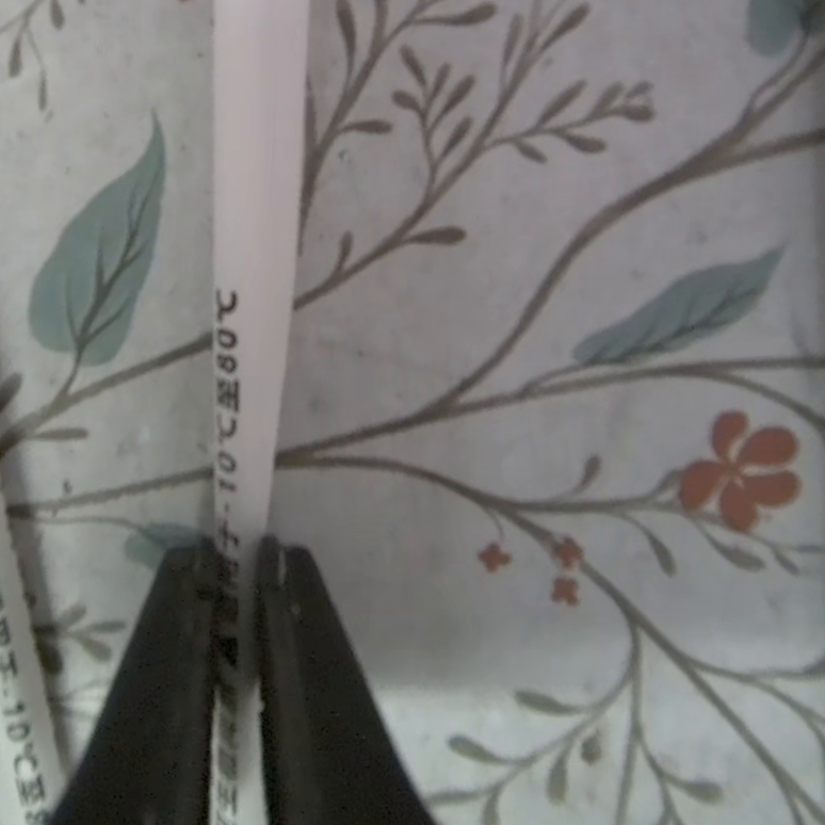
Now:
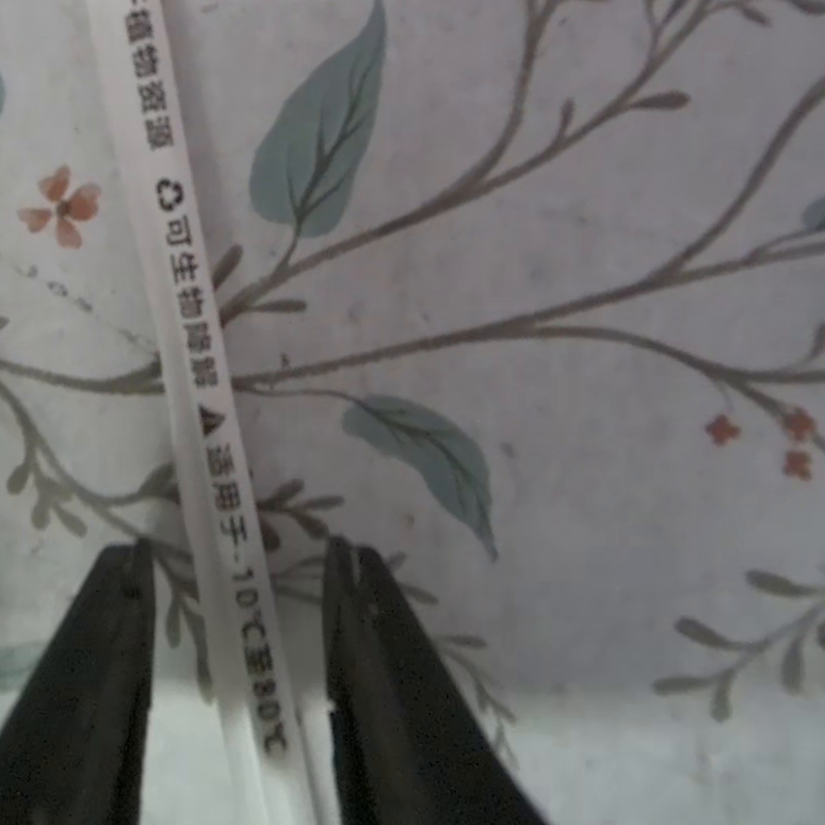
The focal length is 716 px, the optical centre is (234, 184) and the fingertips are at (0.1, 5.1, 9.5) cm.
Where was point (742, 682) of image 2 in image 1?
[510, 794]
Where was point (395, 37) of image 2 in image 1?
[175, 166]
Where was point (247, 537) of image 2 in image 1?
[18, 671]
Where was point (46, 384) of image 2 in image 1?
out of view
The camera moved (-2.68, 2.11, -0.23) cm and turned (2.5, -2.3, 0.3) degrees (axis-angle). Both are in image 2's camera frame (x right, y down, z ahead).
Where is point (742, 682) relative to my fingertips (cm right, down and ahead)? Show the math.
In image 1: (510, 794)
Lens distortion: small
With the camera's turn undone = (510, 794) rotated by (-2.5, 2.3, -0.3) degrees = (559, 860)
Parallax in x = 559 - 742 = -183 px
Pixels from centre = 559 - 234 = 325 px
Depth = (focal length * move right - pixels from centre * move ahead) / parallax = (716 * (-2.68) - 325 * (-0.23)) / (-183) = (-1918.88 - (-74.75)) / (-183) = -1844.13 / (-183) = 10.1 cm
Right of the camera: about 7.2 cm
Down from the camera: about 6.6 cm
From the fingertips = (right, down, depth) - fingertips = (7.2, 6.6, 10.1) - (0.1, 5.1, 9.5) = (7.1, 1.5, 0.6) cm
Is that point where the fingertips would close? no
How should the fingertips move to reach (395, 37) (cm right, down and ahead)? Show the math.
In image 1: (175, 166)
Lens distortion: small
With the camera's turn undone = (175, 166) rotated by (-2.5, 2.3, -0.3) degrees = (204, 197)
Parallax in x = 204 - 395 = -191 px
Pixels from centre = 204 - 234 = -30 px
Depth = (focal length * move right - pixels from centre * move ahead) / parallax = (716 * (-2.68) - (-30) * (-0.23)) / (-191) = (-1918.88 - 6.9) / (-191) = -1925.78 / (-191) = 10.1 cm
Right of the camera: about 2.3 cm
Down from the camera: about -1.9 cm
From the fingertips = (right, down, depth) - fingertips = (2.3, -1.9, 10.1) - (0.1, 5.1, 9.5) = (2.2, -7.0, 0.6) cm
Is that point where the fingertips would close? no
